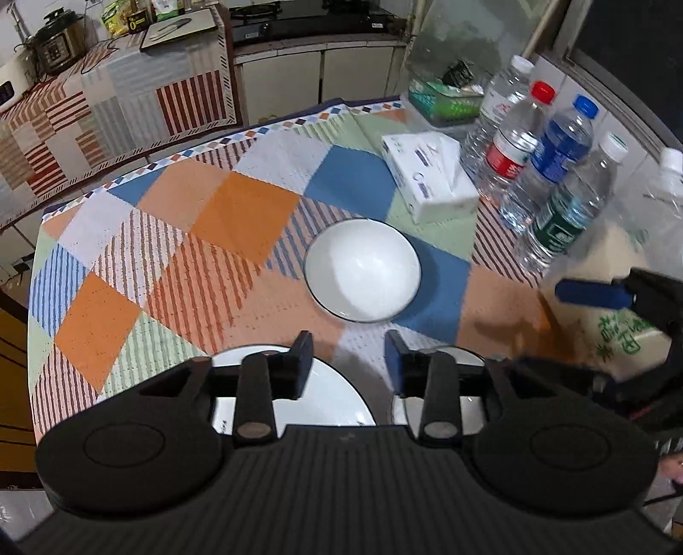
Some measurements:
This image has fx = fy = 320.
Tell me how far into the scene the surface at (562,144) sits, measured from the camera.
Approx. 0.281 meters.

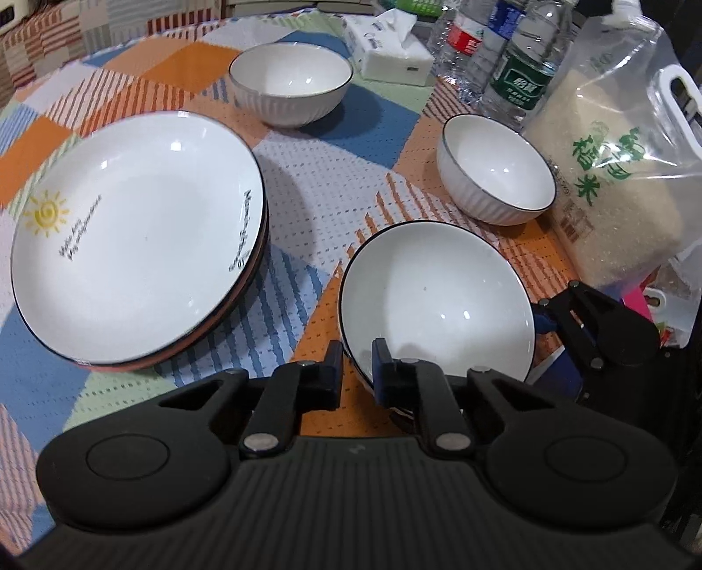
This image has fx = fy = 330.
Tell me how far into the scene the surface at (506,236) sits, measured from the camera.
Approx. 0.287 meters.

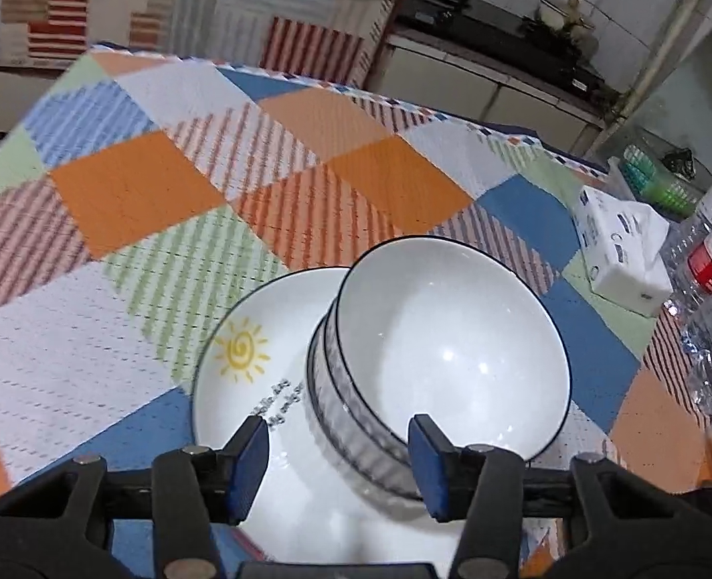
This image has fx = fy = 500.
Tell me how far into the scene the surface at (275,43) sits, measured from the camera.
Approx. 1.201 meters.

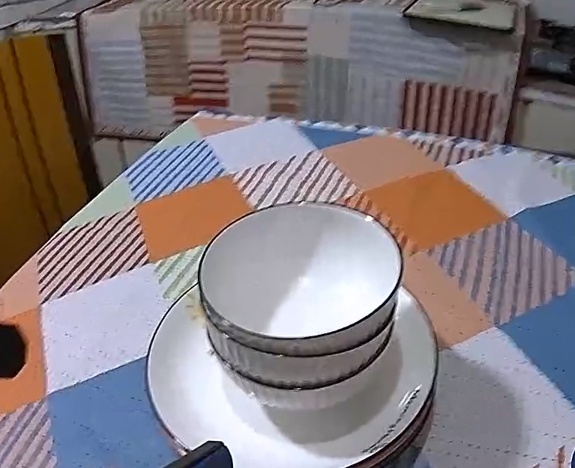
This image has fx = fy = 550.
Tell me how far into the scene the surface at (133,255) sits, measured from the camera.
Approx. 0.560 meters.

